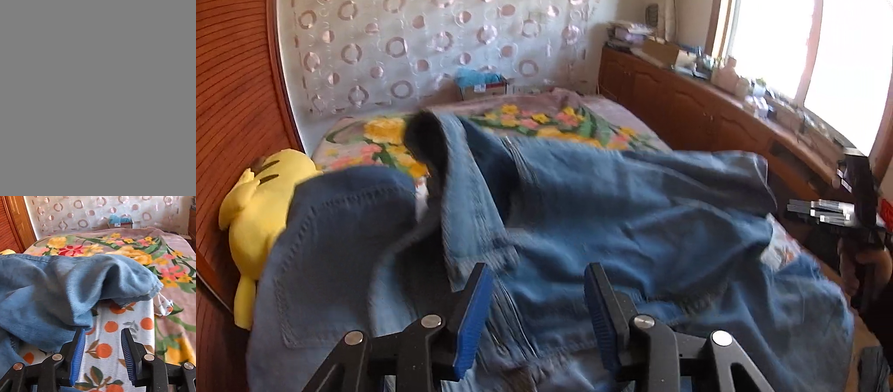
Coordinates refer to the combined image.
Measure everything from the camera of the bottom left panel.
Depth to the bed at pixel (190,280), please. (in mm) about 588 mm
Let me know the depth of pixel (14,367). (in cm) about 6.8 cm
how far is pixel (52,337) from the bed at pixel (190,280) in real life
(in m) about 0.715 m
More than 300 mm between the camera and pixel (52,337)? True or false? false
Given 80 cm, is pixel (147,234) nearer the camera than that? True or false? false
